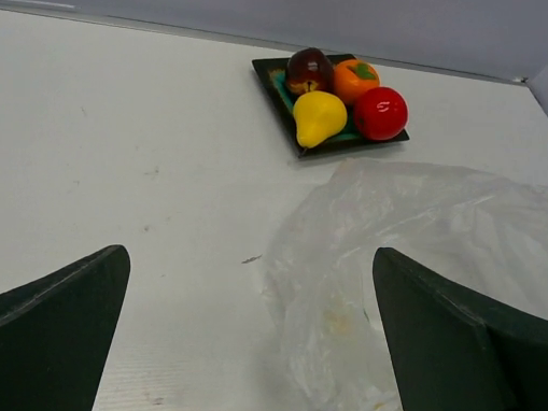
[request] Where in the image can you see the square dark-rimmed teal plate?
[reply] <274, 93>
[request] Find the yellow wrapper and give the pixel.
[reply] Not in the image
[request] Can you tell how far the spot at <521, 227> is from the camera? (in centimetres) A rough figure will do. Don't use digits.
[reply] Seventy centimetres
